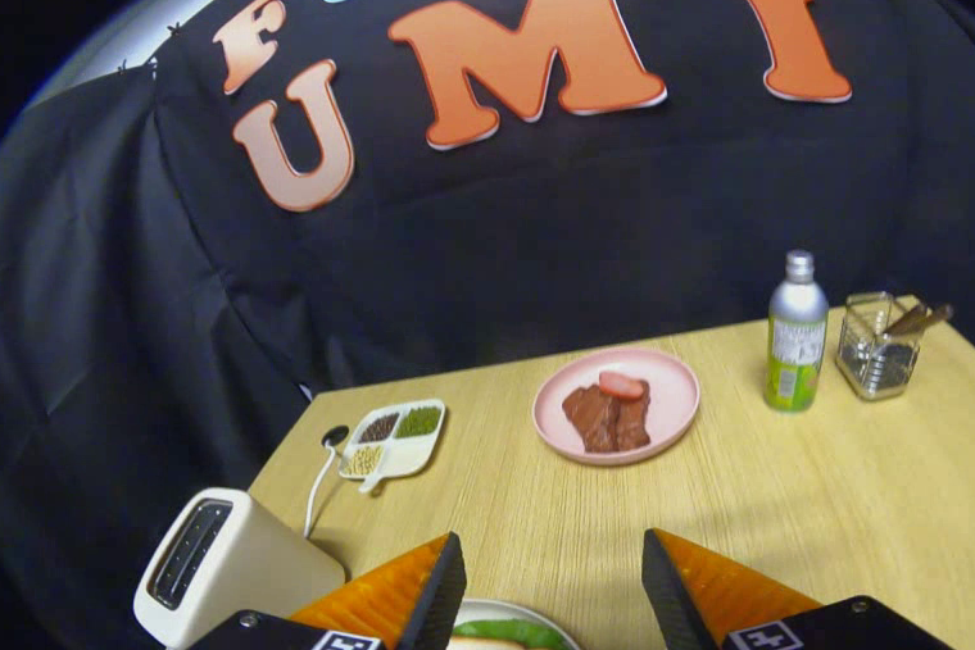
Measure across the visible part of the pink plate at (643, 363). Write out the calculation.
True size ≈ 20.1 cm
Edge pixels: (533, 406), (697, 406)
Apparent size = 697 − 533 = 164 px
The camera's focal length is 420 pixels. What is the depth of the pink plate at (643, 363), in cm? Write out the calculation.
Distance = focal length × true size ÷ apparent size = 420 × 20.1 ÷ 164 = 51.5 cm
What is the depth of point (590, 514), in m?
0.38
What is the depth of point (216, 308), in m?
0.77
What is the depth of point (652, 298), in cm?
64.6
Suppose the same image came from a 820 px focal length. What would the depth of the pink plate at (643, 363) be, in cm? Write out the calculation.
Distance = focal length × true size ÷ apparent size = 820 × 20.1 ÷ 164 = 100.5 cm
